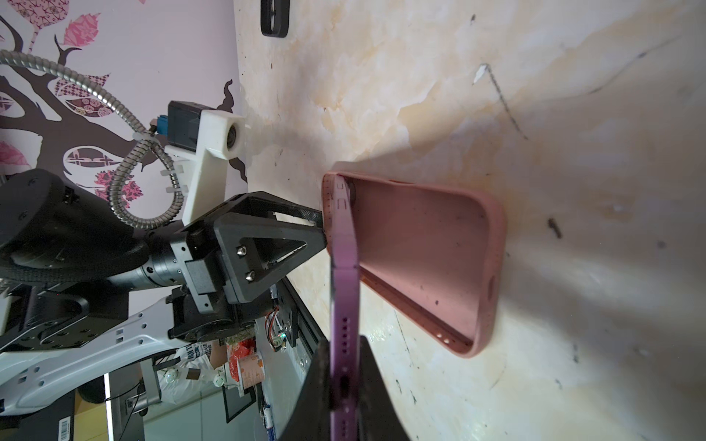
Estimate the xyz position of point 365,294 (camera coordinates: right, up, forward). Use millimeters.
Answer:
(19, -64, 199)

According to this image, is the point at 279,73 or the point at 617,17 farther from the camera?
the point at 279,73

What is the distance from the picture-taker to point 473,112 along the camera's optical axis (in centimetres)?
10.6

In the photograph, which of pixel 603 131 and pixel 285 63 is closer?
pixel 603 131

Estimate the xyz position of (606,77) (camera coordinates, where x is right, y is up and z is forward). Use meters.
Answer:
(0.077, 0.036, 0.072)

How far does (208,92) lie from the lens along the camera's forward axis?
0.596 metres

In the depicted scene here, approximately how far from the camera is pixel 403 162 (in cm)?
14.6

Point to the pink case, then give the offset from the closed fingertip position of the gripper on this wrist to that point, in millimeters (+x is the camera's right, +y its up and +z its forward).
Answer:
(420, 259), offset (45, 24, 44)

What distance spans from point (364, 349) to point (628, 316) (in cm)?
7.9

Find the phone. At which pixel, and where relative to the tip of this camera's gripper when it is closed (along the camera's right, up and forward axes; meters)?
(344, 267), offset (0.002, 0.036, -0.029)

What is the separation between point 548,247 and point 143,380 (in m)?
1.030

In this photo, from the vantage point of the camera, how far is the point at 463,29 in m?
0.106

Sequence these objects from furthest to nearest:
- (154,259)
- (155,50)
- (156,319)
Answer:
(155,50) → (156,319) → (154,259)

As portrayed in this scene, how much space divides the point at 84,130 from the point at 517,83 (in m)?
0.727

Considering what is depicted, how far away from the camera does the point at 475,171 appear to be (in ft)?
0.357

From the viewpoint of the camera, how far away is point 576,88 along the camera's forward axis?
3.05 inches

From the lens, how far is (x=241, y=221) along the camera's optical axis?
0.189m

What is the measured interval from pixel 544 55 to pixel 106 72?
71.7 centimetres

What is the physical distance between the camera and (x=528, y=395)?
100mm
